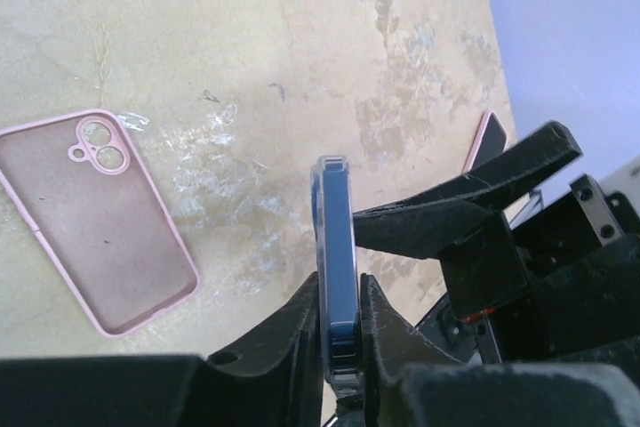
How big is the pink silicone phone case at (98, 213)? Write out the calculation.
Actual span ≈ 15.3 cm
Opposite edges: (41, 121), (160, 313)
Span in the image = sqrt((160 - 41)^2 + (313 - 121)^2) = 226 px
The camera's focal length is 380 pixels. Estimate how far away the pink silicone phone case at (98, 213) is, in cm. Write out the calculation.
Depth = focal length * actual span / span in the image = 380 * 15.3 / 226 = 25.7 cm
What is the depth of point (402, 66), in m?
0.49
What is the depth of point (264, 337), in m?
0.08
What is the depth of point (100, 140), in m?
0.27
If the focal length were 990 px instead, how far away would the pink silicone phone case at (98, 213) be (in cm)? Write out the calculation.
Depth = focal length * actual span / span in the image = 990 * 15.3 / 226 = 67.0 cm
